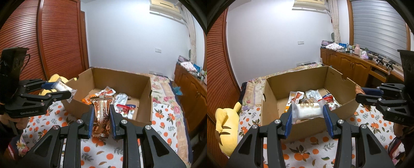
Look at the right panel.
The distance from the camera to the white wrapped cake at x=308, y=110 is 11 centimetres.
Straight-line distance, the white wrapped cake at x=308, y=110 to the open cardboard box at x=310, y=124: 7 centimetres.
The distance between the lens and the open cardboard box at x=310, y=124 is 16 centimetres.
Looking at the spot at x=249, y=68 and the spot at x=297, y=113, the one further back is the spot at x=249, y=68.
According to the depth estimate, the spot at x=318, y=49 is 215 centimetres from the camera.
